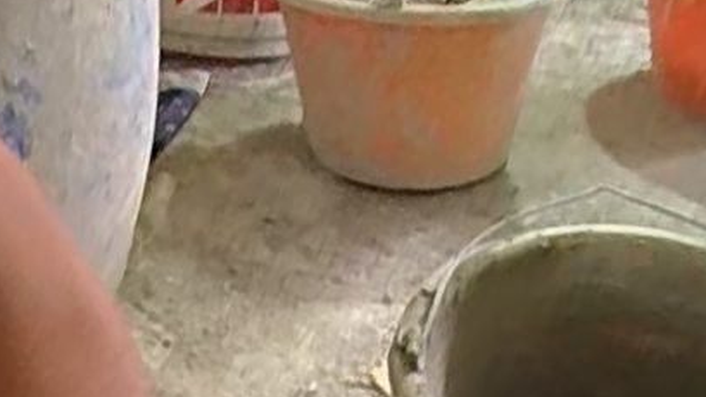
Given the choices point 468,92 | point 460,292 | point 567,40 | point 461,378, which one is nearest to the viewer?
point 460,292

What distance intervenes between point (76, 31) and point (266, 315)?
29.4 centimetres

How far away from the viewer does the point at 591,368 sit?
0.660 metres

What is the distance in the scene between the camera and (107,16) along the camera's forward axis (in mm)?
619

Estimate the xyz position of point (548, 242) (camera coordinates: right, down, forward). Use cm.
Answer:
(11.6, 2.6, 63.6)

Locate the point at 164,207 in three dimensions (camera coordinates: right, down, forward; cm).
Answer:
(-16.1, 0.8, 91.8)

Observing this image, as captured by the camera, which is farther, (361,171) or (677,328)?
(361,171)

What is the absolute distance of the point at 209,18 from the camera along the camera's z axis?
1.101 m

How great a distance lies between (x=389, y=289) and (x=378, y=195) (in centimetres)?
12.4

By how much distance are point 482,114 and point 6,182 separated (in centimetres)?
65.5

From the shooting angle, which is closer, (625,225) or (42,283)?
(42,283)

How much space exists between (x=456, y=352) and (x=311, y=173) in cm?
32.5

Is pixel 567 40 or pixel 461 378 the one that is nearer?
pixel 461 378

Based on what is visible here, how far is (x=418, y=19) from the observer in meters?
0.840

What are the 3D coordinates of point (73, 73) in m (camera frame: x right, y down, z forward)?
(-0.156, -0.070, 0.596)

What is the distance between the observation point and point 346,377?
0.758m

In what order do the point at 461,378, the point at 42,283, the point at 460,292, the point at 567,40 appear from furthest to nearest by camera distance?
the point at 567,40 → the point at 461,378 → the point at 460,292 → the point at 42,283

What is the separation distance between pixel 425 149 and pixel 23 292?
67.9cm

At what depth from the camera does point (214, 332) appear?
80.6 centimetres

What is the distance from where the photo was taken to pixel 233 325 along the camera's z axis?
800mm

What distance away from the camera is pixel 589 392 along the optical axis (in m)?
0.660

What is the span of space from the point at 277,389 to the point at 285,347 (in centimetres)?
4.1

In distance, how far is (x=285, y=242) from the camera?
2.912 feet
